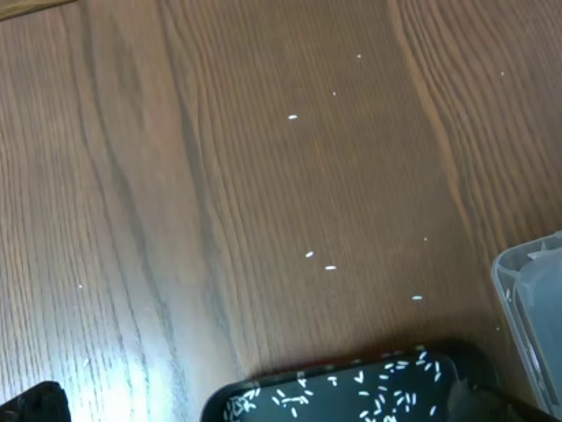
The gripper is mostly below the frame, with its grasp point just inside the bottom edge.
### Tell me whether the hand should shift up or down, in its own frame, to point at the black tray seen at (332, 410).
down

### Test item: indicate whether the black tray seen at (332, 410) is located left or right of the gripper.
right

